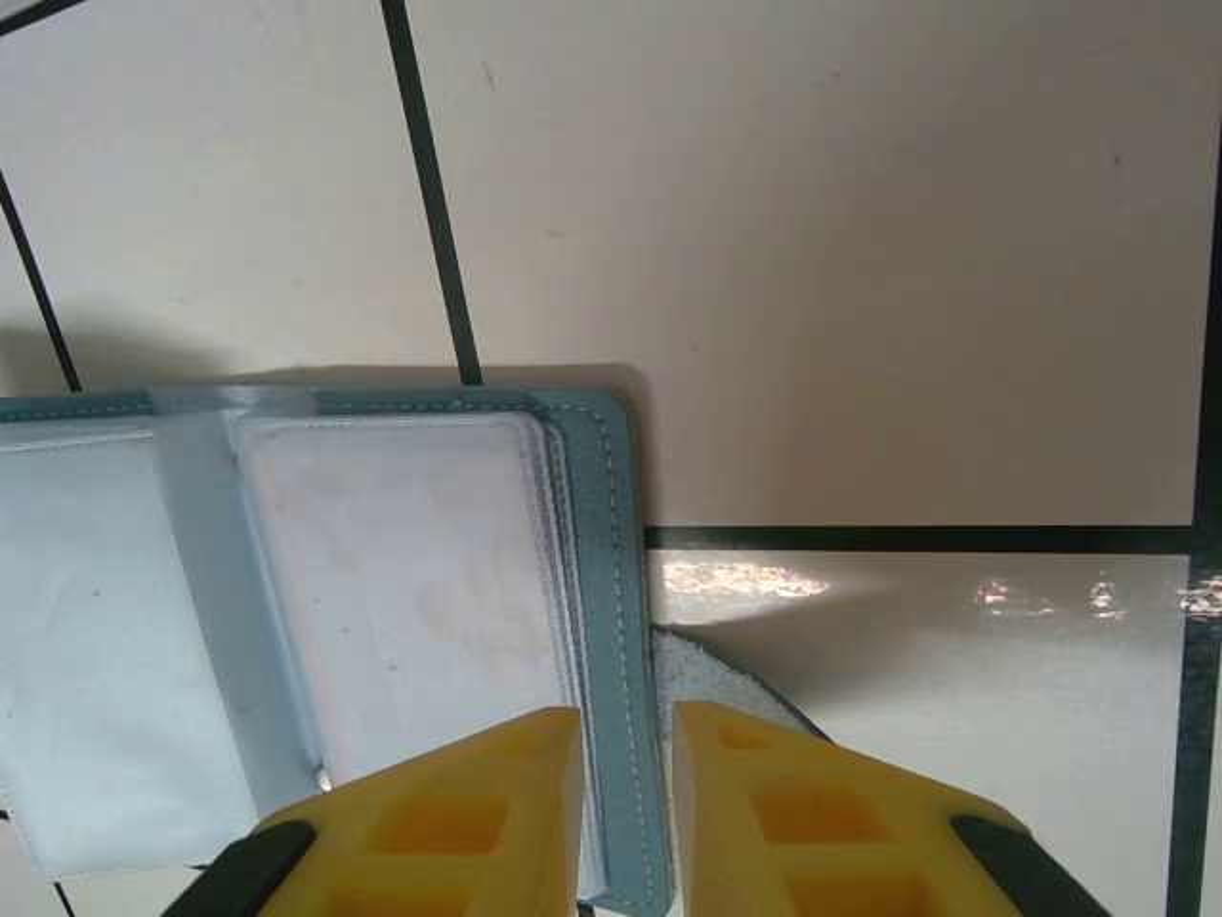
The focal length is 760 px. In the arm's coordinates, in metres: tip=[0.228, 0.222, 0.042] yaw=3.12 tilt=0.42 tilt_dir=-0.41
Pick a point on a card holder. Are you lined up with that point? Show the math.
Card holder: at (596, 574)
Where the gripper would land: (702, 622)
Error right in the picture ≈ -0.016 m
Error up in the picture ≈ 0.008 m
Picture right, in the arm's axes = (cos(yaw), sin(yaw)) = (cos(3.12), sin(3.12)) = (-1.000, 0.022)
Picture up, in the arm's axes = (-sin(yaw), cos(yaw)) = (-0.022, -1.000)
Move = error right × picture right + error up × picture up = -0.016 × (-1.000, 0.022) + 0.008 × (-0.022, -1.000) = (0.016, -0.008) m
Goal = tip + move = (0.228, 0.222) + (0.016, -0.008) = (0.244, 0.214) m
Distance to move = √(0.016² + (-0.008)²) = 0.018 m
Lined up (within 0.02 m)? 0.018 < 0.02, so yes
